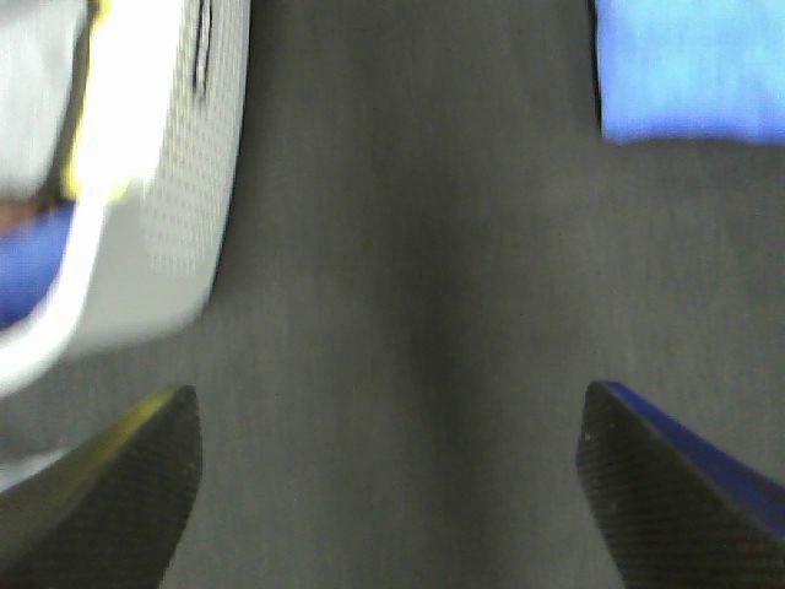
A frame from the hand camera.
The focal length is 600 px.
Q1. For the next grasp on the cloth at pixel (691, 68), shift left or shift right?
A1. Right

